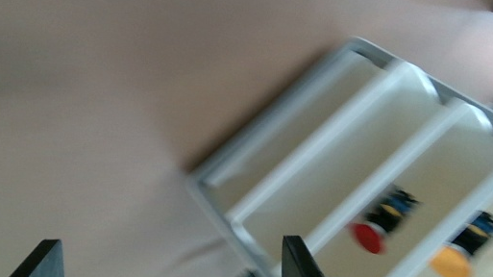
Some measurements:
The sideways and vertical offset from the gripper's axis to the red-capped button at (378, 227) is 21.0 cm to the right and 9.5 cm down.
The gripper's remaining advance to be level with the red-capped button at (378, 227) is 23.9 cm.
